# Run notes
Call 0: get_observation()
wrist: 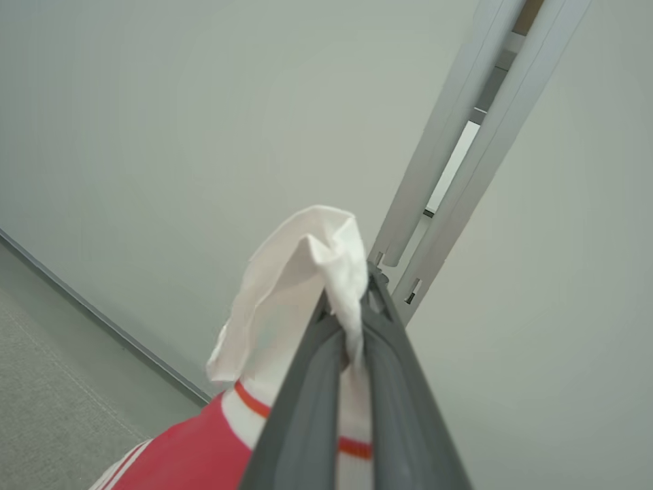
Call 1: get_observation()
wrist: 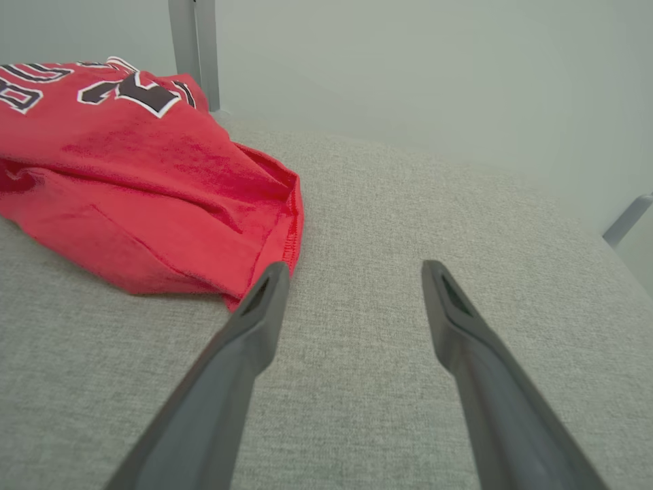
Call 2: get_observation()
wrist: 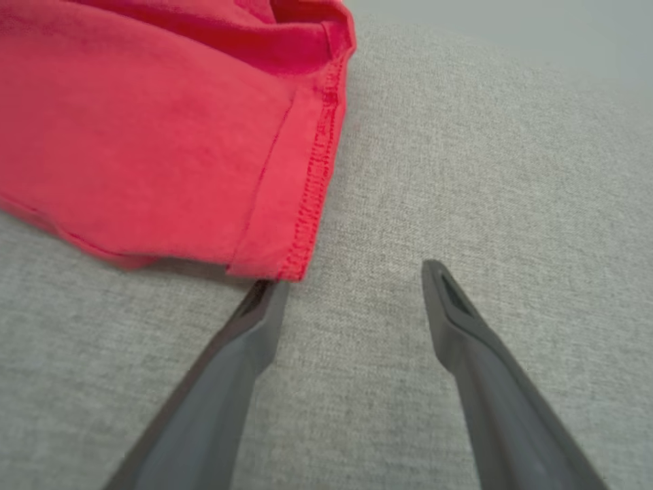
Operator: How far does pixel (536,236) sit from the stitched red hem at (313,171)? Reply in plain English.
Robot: Around 9.9 cm, point to point.
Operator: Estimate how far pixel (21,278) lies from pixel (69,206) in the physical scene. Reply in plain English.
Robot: I get 2.5 cm.
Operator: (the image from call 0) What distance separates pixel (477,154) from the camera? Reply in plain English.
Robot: Roughly 33.1 cm.
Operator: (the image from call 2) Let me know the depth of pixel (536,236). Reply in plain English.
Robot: 13.6 cm, roughly.
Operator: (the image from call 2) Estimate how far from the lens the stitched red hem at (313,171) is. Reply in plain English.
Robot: I'd say 10.7 cm.
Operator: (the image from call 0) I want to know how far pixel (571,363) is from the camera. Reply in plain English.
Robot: Looks like 33.8 cm.
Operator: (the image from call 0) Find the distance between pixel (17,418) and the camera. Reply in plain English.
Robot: It's 26.8 cm away.
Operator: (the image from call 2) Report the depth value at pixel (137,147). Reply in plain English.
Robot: It's roughly 10.2 cm from the lens.
